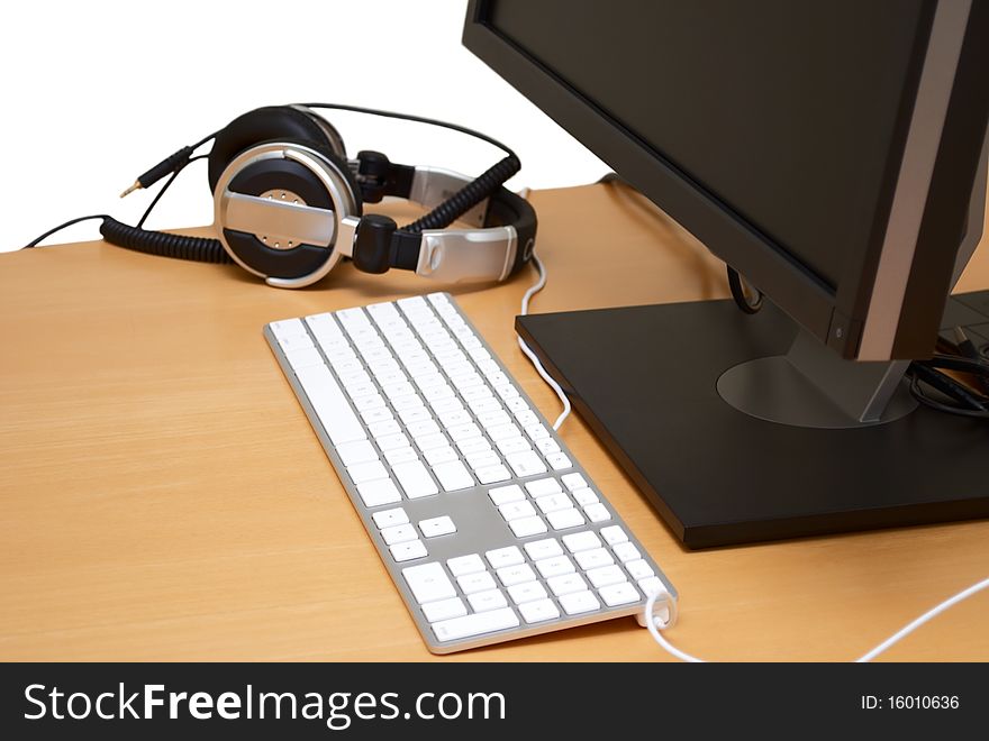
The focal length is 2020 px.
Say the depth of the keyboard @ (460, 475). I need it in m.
Around 1.20 metres
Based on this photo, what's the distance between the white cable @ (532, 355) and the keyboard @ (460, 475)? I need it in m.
Around 0.17 metres
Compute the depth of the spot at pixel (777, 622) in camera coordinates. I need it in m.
Around 1.12 metres
